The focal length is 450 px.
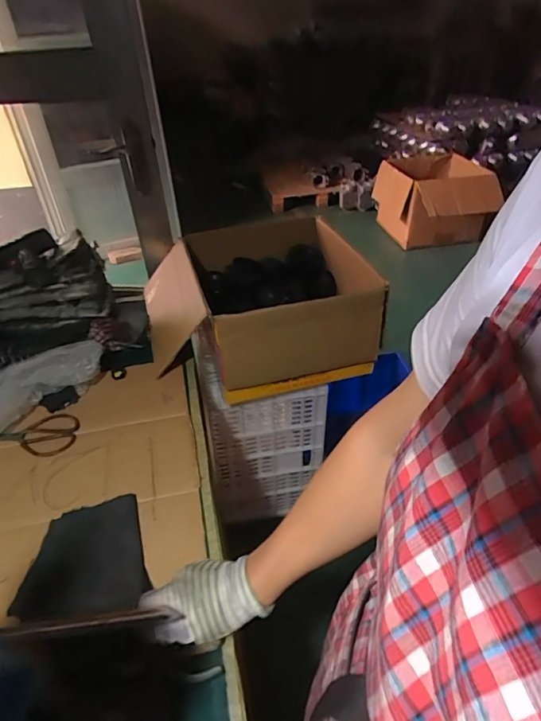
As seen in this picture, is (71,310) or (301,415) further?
(301,415)

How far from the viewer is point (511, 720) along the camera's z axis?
0.468 feet

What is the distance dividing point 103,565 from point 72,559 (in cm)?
5.5

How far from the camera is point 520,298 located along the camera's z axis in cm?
19.9

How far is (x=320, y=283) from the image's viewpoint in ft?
4.308

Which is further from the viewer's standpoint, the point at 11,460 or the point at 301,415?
the point at 301,415

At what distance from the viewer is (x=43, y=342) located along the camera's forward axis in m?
1.068

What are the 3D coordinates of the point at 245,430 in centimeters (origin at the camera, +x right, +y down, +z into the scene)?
(-6.8, 18.8, 121.2)

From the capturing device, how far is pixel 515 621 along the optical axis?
151mm

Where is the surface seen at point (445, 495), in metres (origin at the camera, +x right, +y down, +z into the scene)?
(0.077, 0.060, 0.199)

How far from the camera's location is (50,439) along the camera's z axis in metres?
0.861

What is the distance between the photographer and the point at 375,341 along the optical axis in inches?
41.61

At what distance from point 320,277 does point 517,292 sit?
1.122 metres

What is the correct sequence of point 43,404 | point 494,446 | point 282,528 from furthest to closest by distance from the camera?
1. point 43,404
2. point 282,528
3. point 494,446

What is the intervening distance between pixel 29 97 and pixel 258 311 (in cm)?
95.2

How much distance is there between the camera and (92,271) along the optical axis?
42.63 inches

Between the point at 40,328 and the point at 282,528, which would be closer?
the point at 282,528

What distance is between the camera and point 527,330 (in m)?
0.189

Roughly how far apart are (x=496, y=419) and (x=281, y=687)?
2.602 feet

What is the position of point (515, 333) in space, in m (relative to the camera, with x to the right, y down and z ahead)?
(0.105, -0.012, 0.193)

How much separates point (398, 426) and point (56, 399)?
764 mm

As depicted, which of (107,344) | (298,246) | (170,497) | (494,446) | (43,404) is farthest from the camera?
(298,246)

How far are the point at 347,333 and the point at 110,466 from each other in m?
0.573
